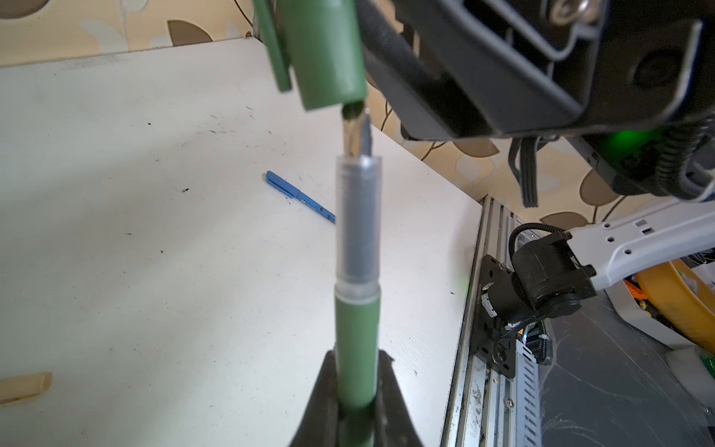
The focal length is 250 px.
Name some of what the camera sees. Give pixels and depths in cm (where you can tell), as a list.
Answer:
- blue pen (300, 195): 38.6 cm
- dark green pen (356, 341)
- dark green cap (324, 50): 4.4 cm

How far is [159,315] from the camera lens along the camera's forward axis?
243 mm

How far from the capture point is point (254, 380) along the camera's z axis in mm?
244

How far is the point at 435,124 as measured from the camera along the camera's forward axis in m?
0.088

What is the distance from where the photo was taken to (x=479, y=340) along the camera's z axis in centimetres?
36.2

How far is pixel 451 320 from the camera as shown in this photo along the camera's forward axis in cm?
37.6

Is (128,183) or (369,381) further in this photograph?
(128,183)

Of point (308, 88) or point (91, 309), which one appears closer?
point (308, 88)

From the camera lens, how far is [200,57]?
1.661 feet

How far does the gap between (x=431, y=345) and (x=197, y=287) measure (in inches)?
11.70

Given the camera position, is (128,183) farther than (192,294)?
Yes

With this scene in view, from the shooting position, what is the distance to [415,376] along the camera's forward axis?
0.308 metres

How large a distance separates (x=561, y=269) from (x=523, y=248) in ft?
0.165

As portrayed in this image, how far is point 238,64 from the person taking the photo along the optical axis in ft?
1.787

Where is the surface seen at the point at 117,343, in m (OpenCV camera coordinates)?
(-0.213, 0.100, 0.221)

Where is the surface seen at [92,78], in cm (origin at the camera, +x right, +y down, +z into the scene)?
(-39.8, -20.3, 37.3)

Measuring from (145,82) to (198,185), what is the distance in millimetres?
226

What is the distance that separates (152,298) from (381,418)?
282mm
